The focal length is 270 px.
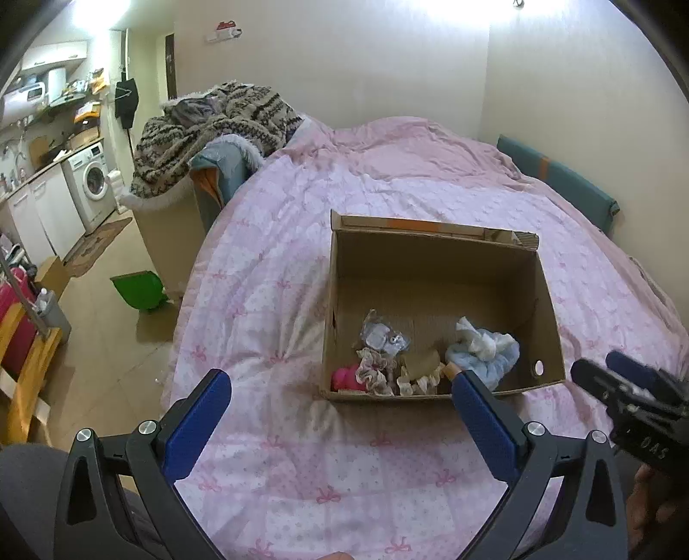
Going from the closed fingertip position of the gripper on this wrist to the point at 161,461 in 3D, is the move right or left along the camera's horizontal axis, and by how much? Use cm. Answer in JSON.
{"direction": "left", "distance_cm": 5.2}

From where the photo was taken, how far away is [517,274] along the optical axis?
0.336m

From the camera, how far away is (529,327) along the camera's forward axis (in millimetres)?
301

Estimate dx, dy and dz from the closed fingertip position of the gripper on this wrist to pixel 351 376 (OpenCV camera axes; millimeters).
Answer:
(11, 58, 155)

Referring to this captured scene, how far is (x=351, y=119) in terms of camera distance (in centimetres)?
140.0

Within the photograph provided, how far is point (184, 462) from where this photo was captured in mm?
61

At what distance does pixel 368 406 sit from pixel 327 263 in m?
0.269

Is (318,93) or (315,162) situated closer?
(315,162)

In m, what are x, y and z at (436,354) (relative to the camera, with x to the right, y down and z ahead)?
(0.117, 0.075, 0.307)

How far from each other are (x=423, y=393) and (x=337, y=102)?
164.7 centimetres

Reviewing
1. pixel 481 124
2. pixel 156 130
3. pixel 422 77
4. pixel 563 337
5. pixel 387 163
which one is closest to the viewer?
pixel 563 337

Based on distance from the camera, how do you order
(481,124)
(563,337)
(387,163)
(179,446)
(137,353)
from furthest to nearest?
1. (481,124)
2. (387,163)
3. (137,353)
4. (563,337)
5. (179,446)

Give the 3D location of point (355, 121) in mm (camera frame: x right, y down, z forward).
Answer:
(88, -1075, 1408)

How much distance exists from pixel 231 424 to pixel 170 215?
2.231 ft

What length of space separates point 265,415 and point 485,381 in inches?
10.14

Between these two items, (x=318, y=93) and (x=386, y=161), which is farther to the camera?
(x=318, y=93)

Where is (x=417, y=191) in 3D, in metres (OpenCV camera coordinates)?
(0.249, -0.336, 0.804)

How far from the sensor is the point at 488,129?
1430 millimetres

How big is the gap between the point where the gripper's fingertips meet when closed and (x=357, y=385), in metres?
0.160

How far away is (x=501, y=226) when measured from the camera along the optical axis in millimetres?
648

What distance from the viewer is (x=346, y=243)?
318 millimetres

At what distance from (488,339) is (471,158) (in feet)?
4.064

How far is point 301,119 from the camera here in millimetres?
936

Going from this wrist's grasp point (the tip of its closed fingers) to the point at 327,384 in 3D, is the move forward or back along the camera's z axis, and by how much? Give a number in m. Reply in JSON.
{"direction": "forward", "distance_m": 0.117}

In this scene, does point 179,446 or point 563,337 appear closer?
point 179,446

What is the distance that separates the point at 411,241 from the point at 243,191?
1.359 ft

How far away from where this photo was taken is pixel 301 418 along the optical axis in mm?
274
